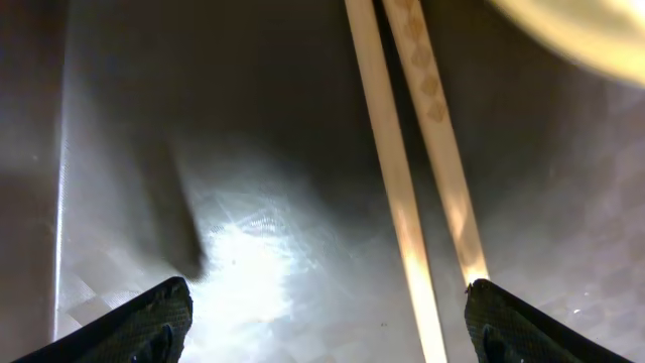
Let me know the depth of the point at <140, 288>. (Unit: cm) 10.4 cm.
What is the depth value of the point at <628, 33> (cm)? 8.7 cm.
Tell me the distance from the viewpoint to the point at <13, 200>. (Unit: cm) 8.8 cm.
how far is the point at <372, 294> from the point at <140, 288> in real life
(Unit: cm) 7.6 cm.
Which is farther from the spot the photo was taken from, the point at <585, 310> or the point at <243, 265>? The point at <585, 310>.
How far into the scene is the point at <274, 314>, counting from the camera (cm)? 11.3 cm.
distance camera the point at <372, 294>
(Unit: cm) 11.4 cm.
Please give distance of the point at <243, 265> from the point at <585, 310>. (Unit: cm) 13.3 cm.
